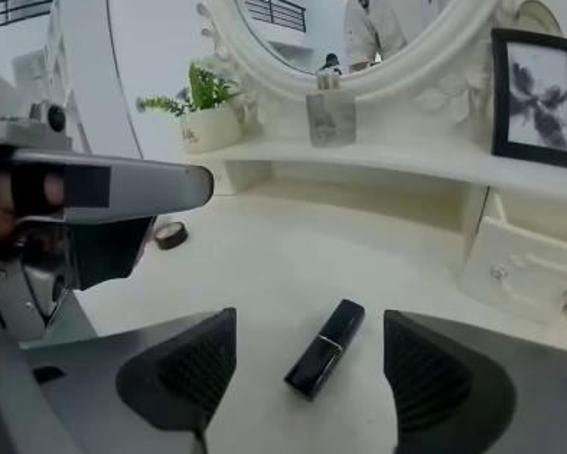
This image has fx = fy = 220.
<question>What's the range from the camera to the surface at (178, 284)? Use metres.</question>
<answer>0.250 metres</answer>
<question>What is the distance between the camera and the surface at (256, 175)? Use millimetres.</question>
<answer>450 millimetres</answer>
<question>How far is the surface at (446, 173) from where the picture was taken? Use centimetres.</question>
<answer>16.9 centimetres</answer>
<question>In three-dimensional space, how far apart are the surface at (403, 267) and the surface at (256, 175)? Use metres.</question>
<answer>0.343 metres</answer>
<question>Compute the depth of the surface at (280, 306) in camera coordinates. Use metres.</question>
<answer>0.199 metres</answer>
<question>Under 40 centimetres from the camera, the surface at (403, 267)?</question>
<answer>Yes</answer>
